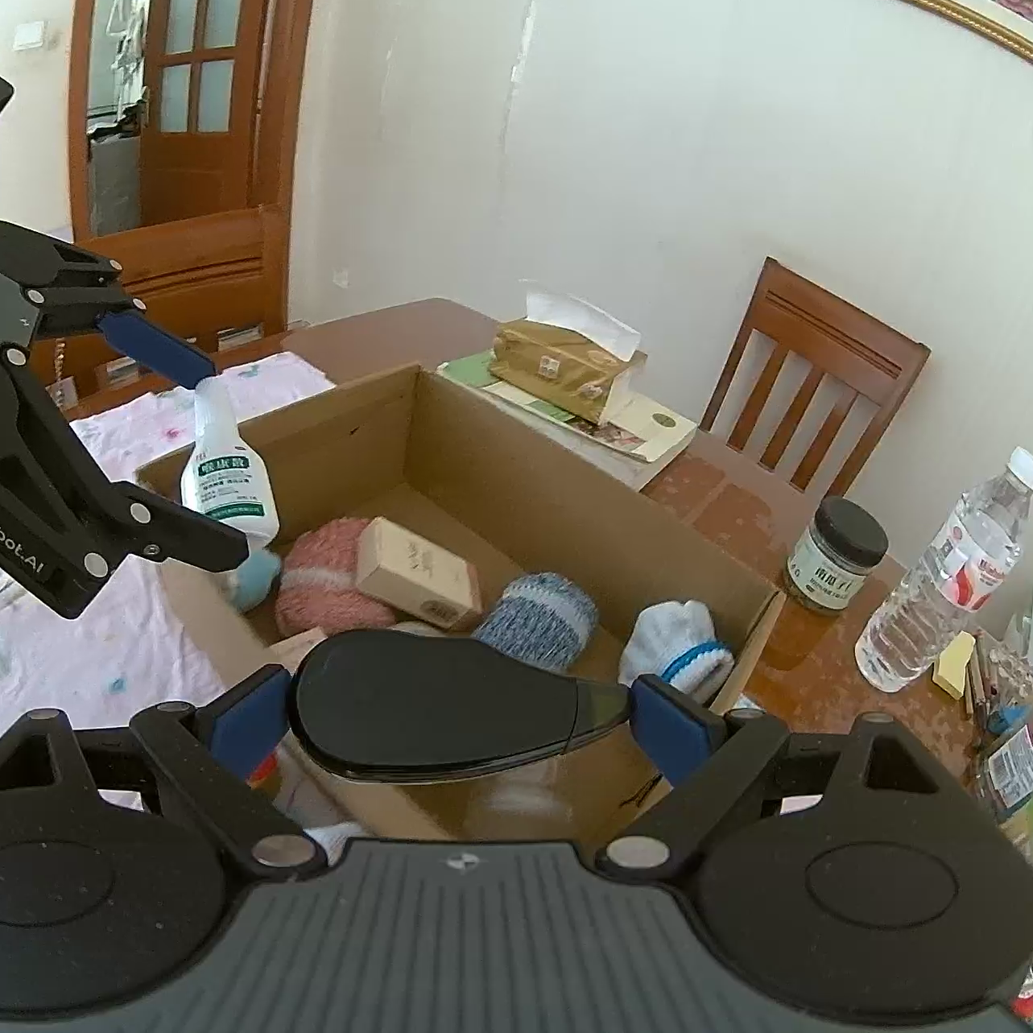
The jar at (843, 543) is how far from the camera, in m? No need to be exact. 0.40 m, roughly.
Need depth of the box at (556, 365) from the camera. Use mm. 541 mm or so.
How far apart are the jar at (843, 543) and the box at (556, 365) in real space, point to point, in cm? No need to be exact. Around 30 cm, point to point.
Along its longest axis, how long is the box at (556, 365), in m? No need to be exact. Around 0.14 m, longest side.
